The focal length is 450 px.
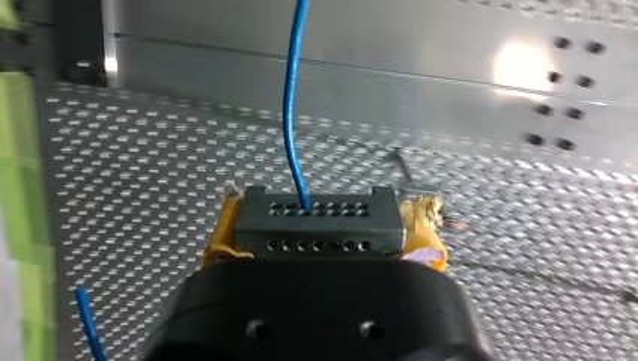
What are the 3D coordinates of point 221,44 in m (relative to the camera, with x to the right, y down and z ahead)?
(-0.090, -0.133, 0.425)

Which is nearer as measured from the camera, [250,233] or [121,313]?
[250,233]

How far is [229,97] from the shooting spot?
1.452ft

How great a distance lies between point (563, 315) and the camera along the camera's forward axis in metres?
0.510

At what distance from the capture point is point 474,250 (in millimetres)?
488

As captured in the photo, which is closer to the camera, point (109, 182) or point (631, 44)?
point (631, 44)

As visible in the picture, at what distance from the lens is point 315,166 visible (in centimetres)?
46.4

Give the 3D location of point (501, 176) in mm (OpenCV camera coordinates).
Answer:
(187, -9, 458)

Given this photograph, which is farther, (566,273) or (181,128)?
(566,273)

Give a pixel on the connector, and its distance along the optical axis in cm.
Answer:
[319,229], 11.2 cm

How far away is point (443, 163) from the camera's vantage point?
45.6 cm

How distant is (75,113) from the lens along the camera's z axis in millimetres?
456

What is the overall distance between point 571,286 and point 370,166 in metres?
0.262

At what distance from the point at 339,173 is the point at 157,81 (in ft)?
0.660

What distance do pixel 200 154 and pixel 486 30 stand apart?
0.299m

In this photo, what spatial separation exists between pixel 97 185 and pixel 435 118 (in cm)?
36.0

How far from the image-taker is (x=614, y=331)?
1.685 ft

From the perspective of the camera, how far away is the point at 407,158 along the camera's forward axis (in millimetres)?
456
